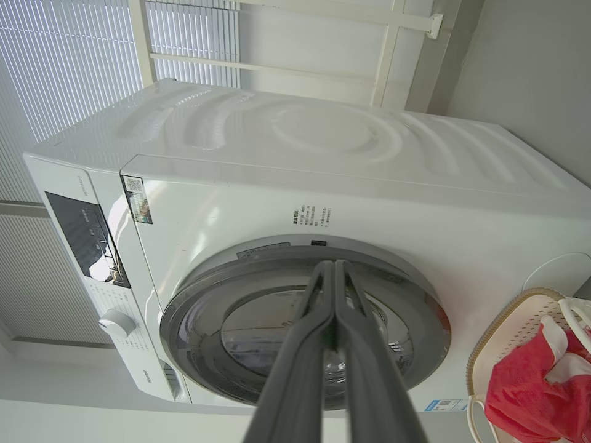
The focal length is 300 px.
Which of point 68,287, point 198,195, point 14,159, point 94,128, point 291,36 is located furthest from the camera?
point 68,287

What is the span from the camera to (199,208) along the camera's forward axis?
39.8cm

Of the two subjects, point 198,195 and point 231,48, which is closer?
point 198,195

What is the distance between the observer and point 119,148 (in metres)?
0.439

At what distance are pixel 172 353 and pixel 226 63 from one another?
3.412 ft

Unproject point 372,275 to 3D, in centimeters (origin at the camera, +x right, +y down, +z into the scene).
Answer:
(10.0, 7.0, 38.8)

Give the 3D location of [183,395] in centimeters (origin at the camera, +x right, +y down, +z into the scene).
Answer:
(-24.7, 38.6, 68.8)

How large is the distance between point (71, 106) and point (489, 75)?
1.534 m

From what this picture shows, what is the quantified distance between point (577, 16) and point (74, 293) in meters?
2.413

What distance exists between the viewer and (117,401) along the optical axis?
1836 millimetres

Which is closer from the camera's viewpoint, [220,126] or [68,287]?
[220,126]

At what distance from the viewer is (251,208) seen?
1.282 feet

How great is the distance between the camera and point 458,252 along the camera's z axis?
410mm

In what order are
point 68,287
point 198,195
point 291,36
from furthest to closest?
1. point 68,287
2. point 291,36
3. point 198,195

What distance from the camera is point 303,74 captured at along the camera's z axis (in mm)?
1141

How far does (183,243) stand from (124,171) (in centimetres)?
11.8

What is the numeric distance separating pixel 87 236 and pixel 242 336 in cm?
29.3

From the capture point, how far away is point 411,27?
0.979 metres

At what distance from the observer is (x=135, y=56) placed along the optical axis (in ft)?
3.821

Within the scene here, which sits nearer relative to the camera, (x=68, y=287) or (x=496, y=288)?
(x=496, y=288)

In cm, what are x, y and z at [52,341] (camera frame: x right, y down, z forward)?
(-164.7, 81.2, 214.3)

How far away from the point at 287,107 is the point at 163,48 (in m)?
0.797

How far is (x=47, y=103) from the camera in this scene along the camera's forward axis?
4.198 feet
